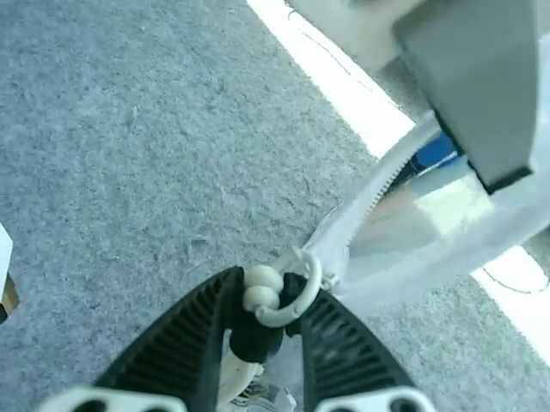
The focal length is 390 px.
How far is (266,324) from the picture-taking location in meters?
0.11

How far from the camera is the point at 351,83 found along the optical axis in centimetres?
43.0

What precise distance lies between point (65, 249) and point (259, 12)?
0.35 m

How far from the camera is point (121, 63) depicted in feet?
1.15

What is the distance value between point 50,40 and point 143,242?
8.62 inches

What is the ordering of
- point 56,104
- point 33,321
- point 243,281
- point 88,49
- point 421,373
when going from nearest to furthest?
point 243,281 → point 33,321 → point 421,373 → point 56,104 → point 88,49

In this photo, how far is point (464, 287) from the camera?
319 millimetres

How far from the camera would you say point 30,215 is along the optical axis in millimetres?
254

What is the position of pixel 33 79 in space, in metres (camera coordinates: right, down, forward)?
(-0.204, -0.104, 0.316)

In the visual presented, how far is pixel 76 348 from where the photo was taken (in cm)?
22.1

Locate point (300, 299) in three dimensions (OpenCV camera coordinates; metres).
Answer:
(0.004, 0.026, 0.106)

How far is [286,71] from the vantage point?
0.41 meters

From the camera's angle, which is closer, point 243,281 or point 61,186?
point 243,281

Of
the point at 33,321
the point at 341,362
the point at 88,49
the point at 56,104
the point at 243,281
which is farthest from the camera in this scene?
the point at 88,49

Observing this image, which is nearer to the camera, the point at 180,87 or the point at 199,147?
the point at 199,147

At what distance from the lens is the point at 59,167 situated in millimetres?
279

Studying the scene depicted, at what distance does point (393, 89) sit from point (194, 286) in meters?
0.32

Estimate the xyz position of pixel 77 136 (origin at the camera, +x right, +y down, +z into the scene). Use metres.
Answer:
(-0.158, -0.054, 0.297)

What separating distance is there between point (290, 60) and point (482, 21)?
0.37m

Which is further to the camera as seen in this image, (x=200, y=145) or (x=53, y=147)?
(x=200, y=145)

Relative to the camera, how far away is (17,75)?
12.33 inches

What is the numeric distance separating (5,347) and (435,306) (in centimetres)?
28.4

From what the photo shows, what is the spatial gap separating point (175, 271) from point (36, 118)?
0.16 m
